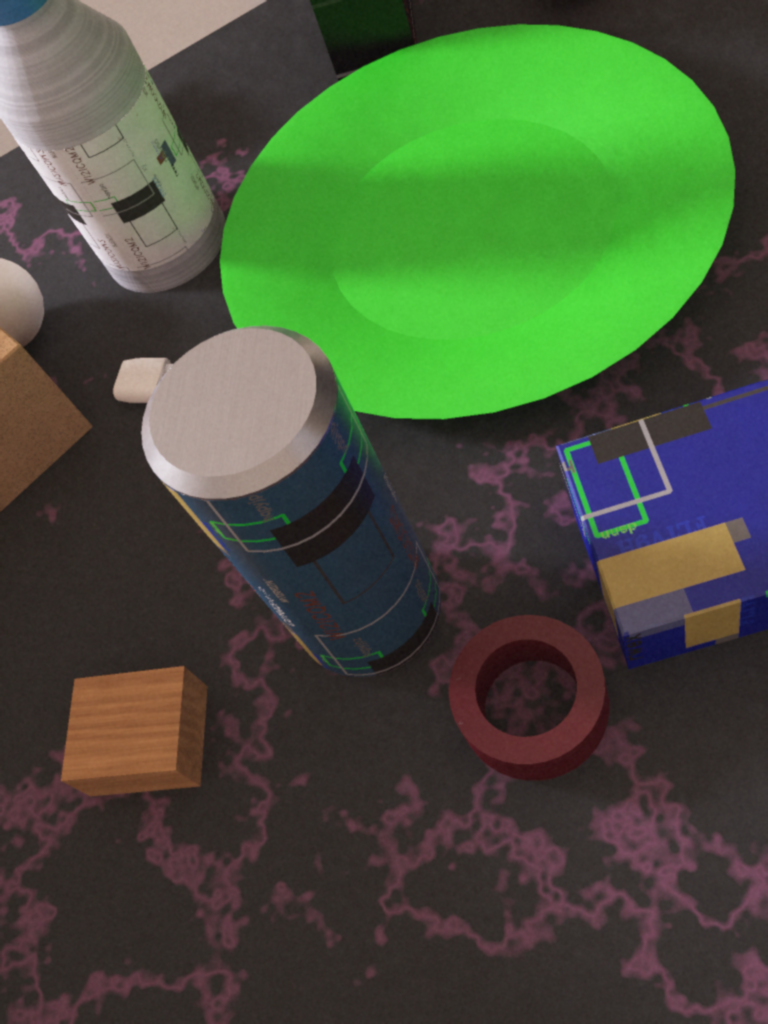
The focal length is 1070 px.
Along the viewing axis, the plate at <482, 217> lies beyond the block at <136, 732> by 3.7 inches.
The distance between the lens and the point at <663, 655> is 13.6 inches.
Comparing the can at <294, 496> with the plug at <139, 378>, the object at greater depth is the plug.
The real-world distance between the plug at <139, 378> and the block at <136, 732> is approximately 6.4 inches.
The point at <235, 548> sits 11.4 inches from the camera.
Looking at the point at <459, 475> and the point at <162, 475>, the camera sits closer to the point at <162, 475>.
